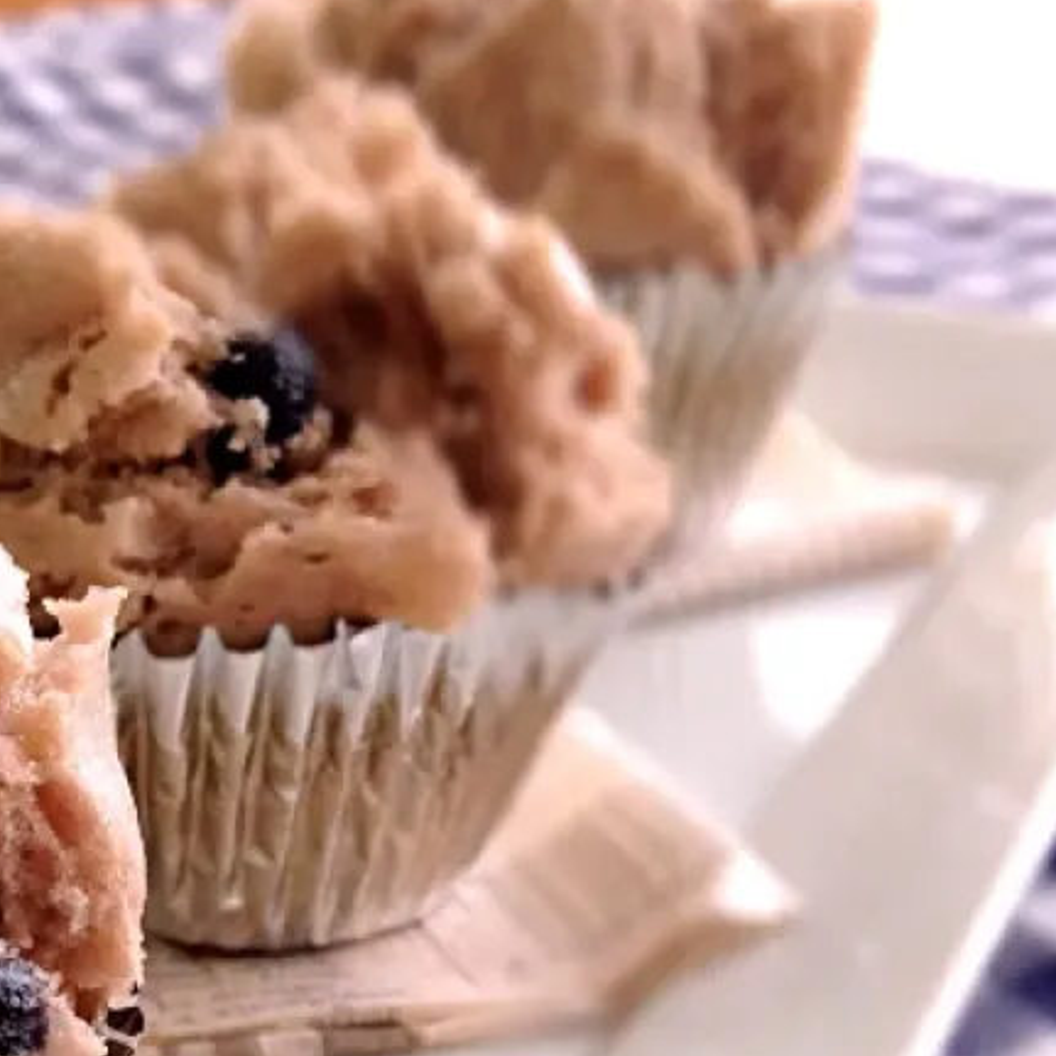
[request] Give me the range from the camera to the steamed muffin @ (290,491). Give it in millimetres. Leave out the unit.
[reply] 368
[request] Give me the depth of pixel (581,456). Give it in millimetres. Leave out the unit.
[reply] 375
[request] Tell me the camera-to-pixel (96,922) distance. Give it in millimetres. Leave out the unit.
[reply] 290
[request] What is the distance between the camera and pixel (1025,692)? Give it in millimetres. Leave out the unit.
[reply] 422
